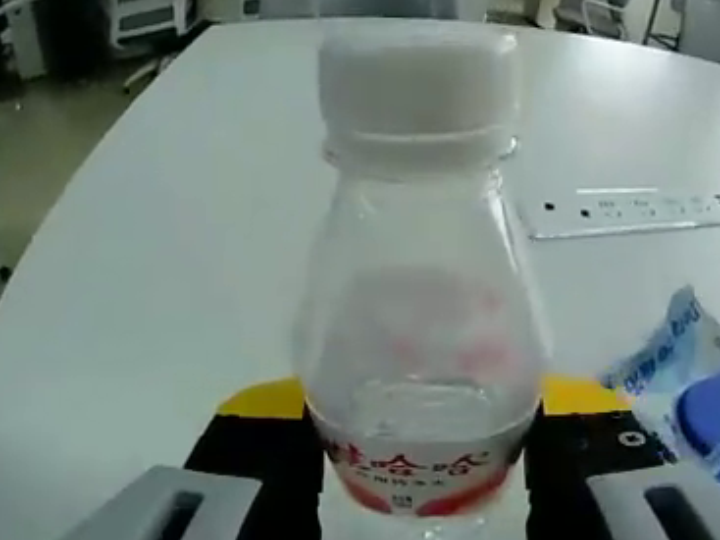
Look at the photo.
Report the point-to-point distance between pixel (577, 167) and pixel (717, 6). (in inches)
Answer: 51.1 inches.
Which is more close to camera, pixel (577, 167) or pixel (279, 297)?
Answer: Pixel (279, 297).
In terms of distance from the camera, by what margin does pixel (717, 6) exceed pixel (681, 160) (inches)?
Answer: 16.3 inches.
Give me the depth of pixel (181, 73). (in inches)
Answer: 20.9 inches.
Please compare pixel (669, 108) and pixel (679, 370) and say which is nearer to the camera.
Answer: Pixel (679, 370).
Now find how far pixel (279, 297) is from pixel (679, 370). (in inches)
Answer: 10.4 inches.
